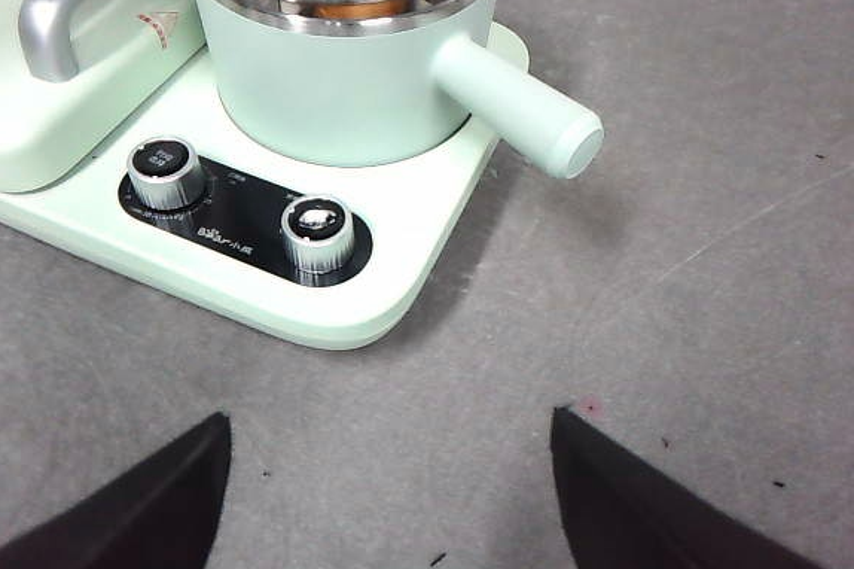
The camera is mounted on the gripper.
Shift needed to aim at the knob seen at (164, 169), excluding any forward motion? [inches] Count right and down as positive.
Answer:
(-4.3, -0.1)
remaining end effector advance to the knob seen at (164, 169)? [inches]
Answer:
8.4
